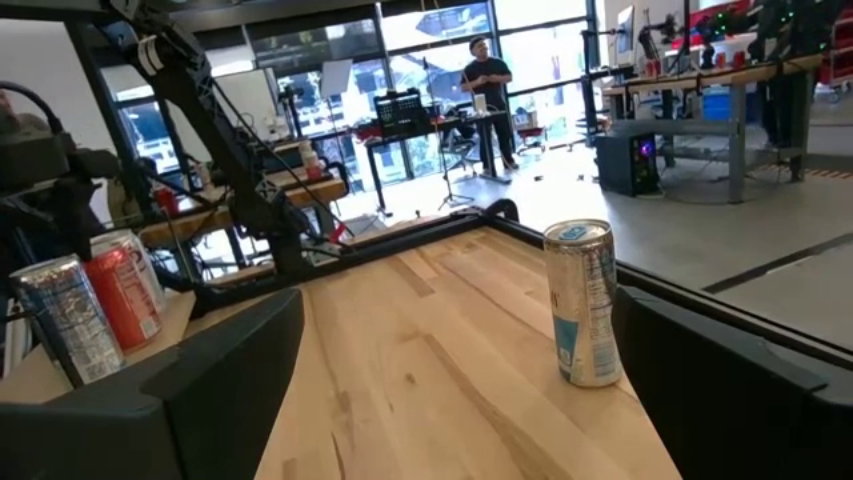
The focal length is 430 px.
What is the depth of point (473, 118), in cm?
394.5
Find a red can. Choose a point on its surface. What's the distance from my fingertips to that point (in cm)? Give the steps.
Where the fingertips would meet: pixel (467, 315), depth ≈ 10.9 cm
Red can: pixel (116, 279), depth ≈ 48.1 cm
Ahead = object depth - fingertip depth = 48.1 - 10.9 = 37.2 cm
Right of the fingertips ≈ -35.8 cm
Down from the fingertips ≈ 2.3 cm
Distance = √(ahead² + right² + down²) = √(37.2² + (-35.8)² + 2.3²) = 51.7 cm
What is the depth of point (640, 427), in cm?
31.6
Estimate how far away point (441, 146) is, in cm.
404.5
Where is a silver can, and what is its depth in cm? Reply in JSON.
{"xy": [579, 239], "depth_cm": 32.5}
